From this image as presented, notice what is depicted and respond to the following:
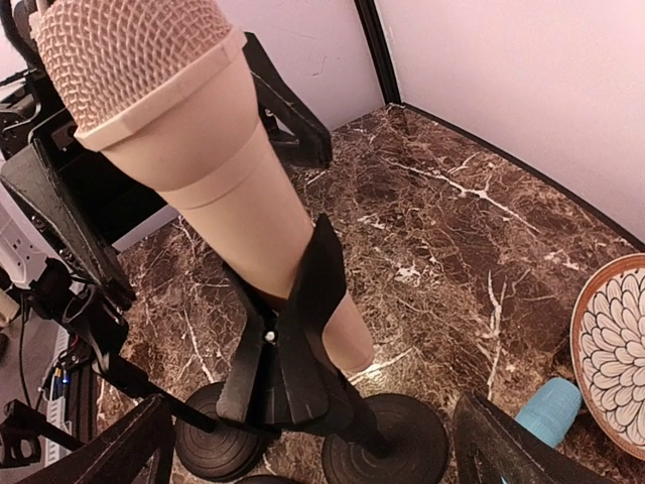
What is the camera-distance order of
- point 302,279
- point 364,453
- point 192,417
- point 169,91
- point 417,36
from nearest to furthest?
point 169,91 < point 302,279 < point 364,453 < point 192,417 < point 417,36

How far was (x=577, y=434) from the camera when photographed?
199mm

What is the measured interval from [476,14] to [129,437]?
55.1 cm

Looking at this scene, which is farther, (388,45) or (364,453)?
(388,45)

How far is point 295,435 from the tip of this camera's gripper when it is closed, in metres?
0.241

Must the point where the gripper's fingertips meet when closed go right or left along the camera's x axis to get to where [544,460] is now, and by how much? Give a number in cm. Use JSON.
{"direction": "right", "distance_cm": 5.0}

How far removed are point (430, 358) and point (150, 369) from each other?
351 millimetres

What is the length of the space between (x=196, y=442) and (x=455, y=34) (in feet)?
2.112

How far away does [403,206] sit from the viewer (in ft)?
1.510

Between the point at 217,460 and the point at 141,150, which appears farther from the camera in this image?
the point at 217,460

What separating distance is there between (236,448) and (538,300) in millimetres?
333

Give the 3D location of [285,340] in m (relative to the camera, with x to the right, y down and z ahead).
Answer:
(-0.009, 0.031, 0.107)

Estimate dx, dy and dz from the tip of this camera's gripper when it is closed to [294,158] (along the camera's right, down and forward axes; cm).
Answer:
(-0.8, -8.6, 4.2)

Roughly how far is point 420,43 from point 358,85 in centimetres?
19.5

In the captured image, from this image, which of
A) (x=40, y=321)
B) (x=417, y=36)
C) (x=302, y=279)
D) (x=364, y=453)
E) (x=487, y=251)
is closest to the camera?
(x=302, y=279)

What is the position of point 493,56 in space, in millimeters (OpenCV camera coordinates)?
(256, -264, 397)

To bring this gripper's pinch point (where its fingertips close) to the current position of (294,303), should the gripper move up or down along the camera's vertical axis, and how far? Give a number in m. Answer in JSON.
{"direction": "up", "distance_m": 0.032}

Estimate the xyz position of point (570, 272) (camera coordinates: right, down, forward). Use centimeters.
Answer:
(27.8, 3.2, 30.0)

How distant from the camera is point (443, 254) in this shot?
0.382 m

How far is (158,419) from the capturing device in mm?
83

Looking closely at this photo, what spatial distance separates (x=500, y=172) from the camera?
1.439 ft

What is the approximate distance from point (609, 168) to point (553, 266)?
0.491 ft

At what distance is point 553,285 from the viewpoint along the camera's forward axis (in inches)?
11.82

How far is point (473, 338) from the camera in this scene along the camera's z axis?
0.302 m

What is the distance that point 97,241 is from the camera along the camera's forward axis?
93mm

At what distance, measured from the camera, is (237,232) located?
9.7 centimetres
